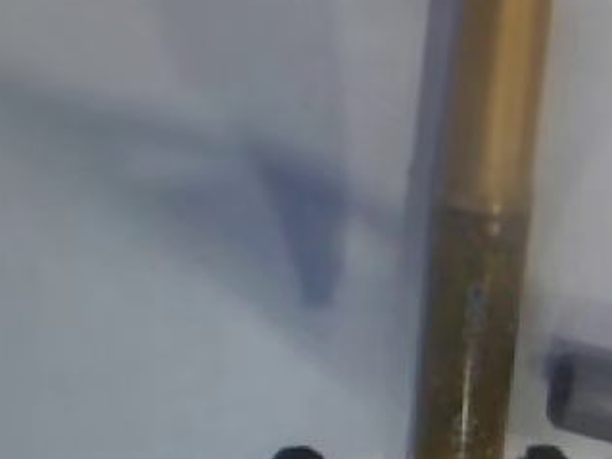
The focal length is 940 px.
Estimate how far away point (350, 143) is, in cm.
14.0
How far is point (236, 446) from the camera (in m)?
0.155
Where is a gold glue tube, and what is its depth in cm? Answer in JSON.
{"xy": [480, 221], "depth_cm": 13.3}
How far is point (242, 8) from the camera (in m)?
0.133
